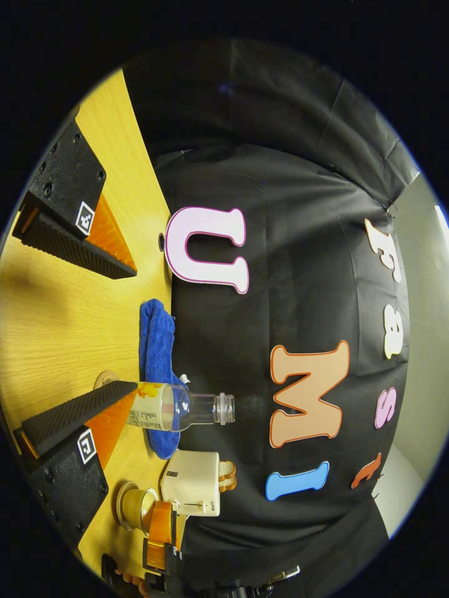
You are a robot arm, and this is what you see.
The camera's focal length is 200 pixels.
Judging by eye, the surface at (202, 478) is 319 mm from the camera.
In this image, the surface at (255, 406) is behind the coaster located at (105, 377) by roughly 319 mm.
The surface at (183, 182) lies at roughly 621 mm from the camera.
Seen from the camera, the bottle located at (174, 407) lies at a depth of 190 mm.
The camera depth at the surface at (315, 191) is 644 mm.
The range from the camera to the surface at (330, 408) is 511 mm.
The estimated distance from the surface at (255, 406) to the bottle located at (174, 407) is 423 mm.
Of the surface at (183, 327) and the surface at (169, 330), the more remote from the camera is the surface at (183, 327).
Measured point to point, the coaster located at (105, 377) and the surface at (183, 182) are 670 mm apart.
